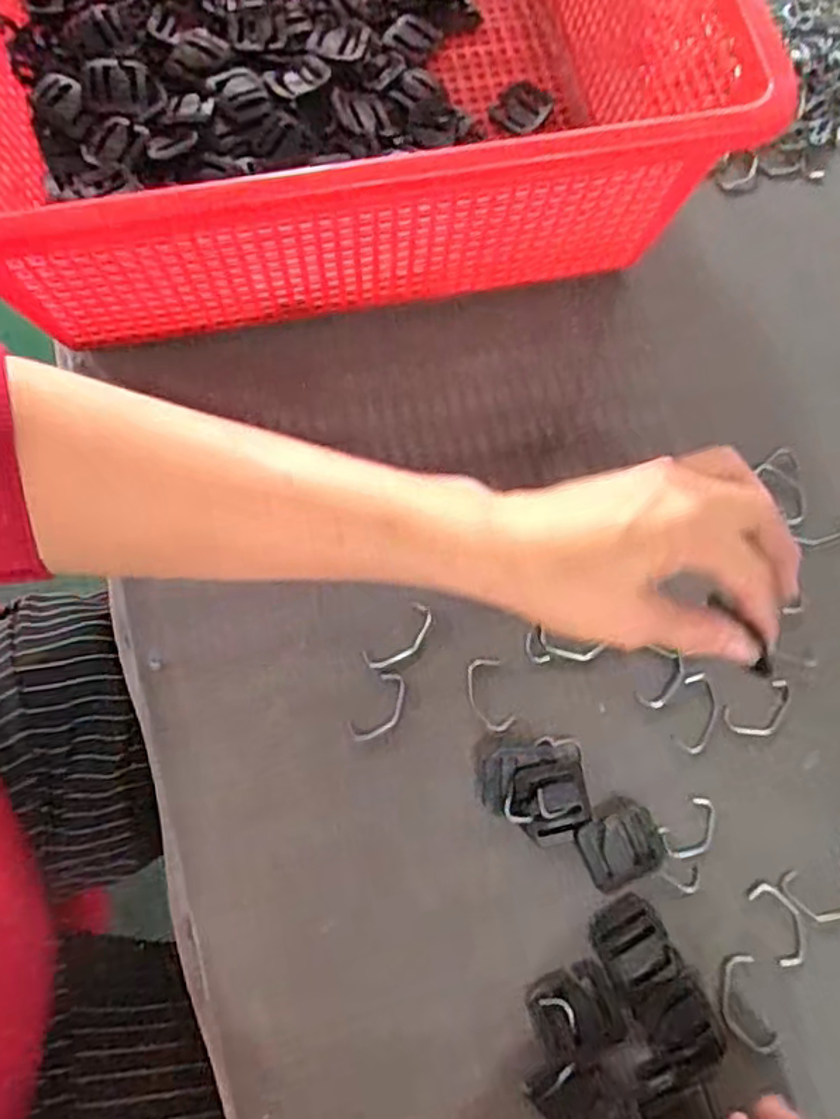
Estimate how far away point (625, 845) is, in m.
0.354
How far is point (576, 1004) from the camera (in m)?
0.335
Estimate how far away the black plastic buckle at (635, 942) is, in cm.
34.5
